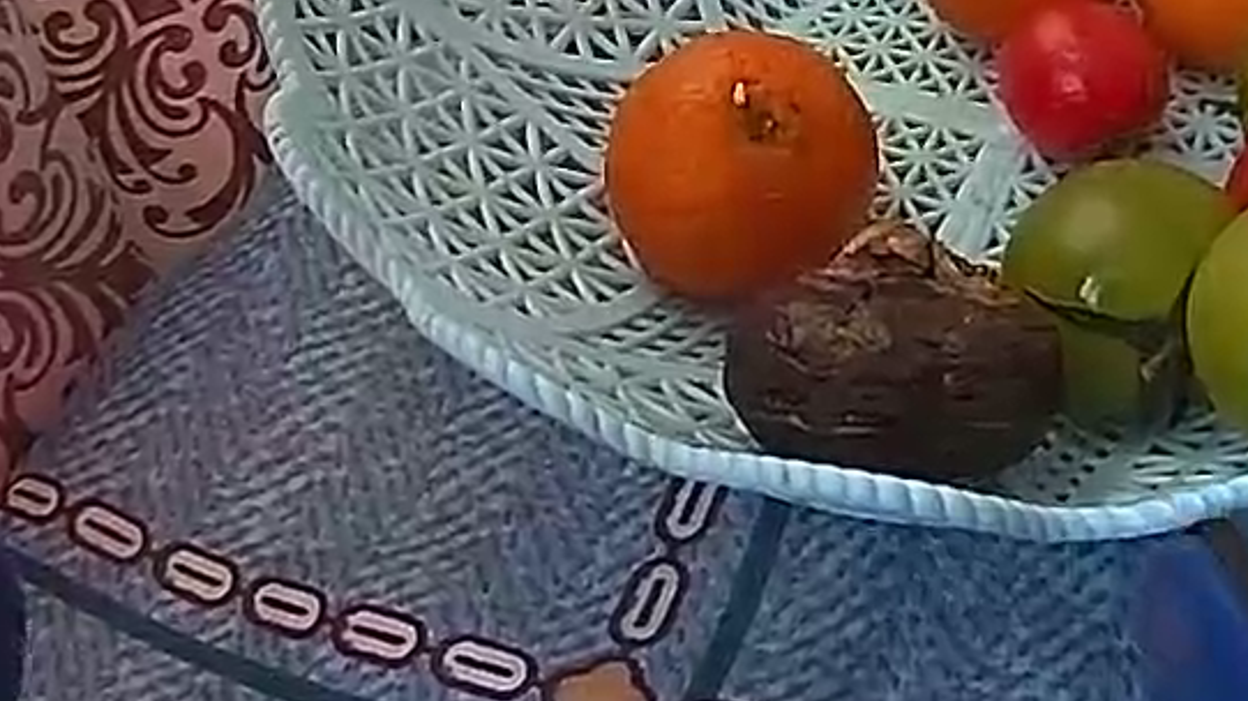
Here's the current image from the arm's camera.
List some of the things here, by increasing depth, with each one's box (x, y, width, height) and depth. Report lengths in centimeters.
1. brown taro root: [724, 226, 339, 258], 14.5 cm
2. green tomato: [1050, 311, 136, 129], 16.1 cm
3. green tomato: [1001, 157, 229, 166], 16.3 cm
4. orange fruit: [602, 30, 275, 270], 18.8 cm
5. red tomato: [997, 0, 173, 159], 20.0 cm

